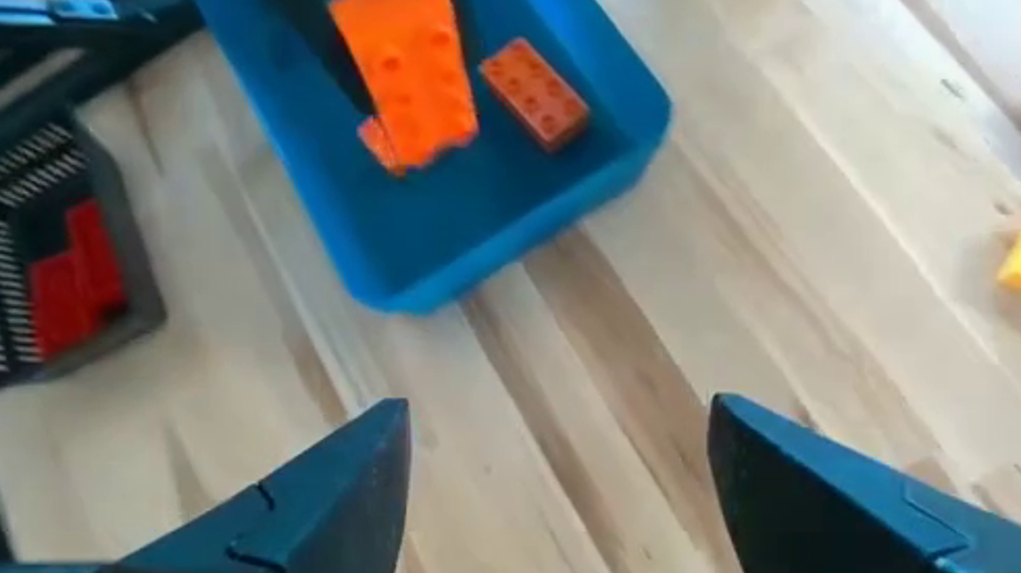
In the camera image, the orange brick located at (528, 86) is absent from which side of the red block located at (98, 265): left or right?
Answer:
left
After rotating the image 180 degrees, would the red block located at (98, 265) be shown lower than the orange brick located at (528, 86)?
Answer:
no
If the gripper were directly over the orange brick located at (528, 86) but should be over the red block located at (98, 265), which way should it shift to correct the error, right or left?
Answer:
left
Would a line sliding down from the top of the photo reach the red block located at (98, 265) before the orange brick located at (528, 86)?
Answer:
no
